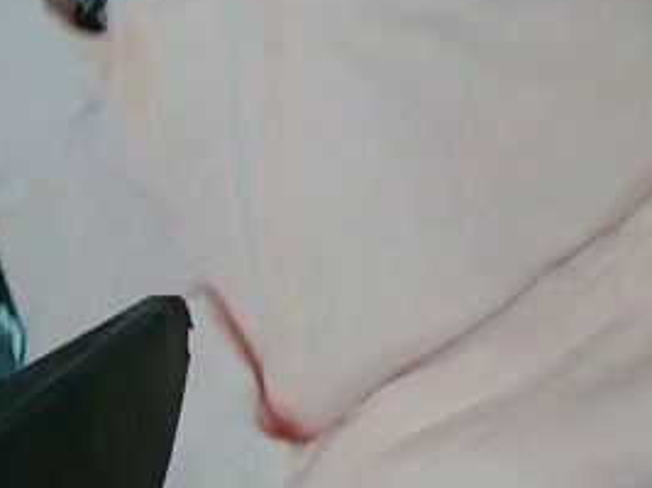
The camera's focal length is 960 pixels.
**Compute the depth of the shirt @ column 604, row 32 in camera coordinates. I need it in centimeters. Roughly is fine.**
About 29 centimetres

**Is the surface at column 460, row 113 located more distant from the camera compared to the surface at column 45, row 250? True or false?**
False

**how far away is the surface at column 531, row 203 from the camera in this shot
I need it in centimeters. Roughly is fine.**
About 34 centimetres

